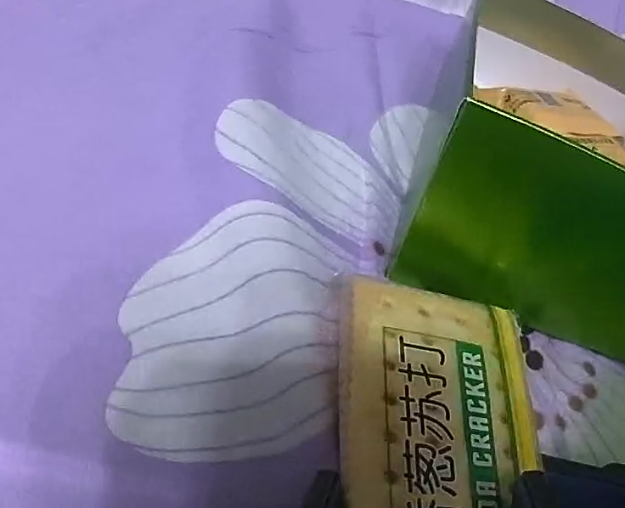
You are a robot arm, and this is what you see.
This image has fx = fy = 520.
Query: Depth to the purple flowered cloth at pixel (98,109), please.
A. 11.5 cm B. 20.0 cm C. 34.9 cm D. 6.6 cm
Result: B
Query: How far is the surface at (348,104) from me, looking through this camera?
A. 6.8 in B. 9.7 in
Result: B
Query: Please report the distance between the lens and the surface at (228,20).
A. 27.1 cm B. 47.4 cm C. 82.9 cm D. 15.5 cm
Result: A
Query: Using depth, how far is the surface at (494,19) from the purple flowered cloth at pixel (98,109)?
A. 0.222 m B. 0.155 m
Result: A
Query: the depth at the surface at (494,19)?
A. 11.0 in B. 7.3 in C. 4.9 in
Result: A
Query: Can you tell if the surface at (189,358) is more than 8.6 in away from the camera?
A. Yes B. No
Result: B
